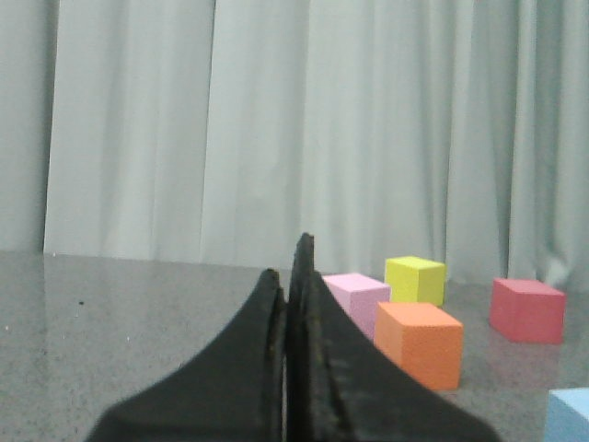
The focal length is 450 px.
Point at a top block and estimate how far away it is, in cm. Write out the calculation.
Location: (416, 278)
Opposite edges: (384, 277), (444, 282)
Size in pixels = √((444 - 384)² + (282 - 277)²) = 60 px
Actual size ≈ 8.5 cm
Distance from the camera = focal length × actual size / size in pixels = 450 × 8.5 / 60 = 63.8 cm
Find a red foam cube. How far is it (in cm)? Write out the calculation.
Location: (526, 313)
Opposite edges: (525, 342), (529, 279)
Size in pixels = √((529 - 525)² + (342 - 279)²) = 63 px
Actual size ≈ 8.2 cm
Distance from the camera = focal length × actual size / size in pixels = 450 × 8.2 / 63 = 58.6 cm
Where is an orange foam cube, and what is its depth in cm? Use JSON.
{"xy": [418, 335], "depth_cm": 40.1}
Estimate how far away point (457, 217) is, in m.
0.789
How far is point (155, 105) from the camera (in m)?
0.819
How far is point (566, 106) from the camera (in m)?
0.773
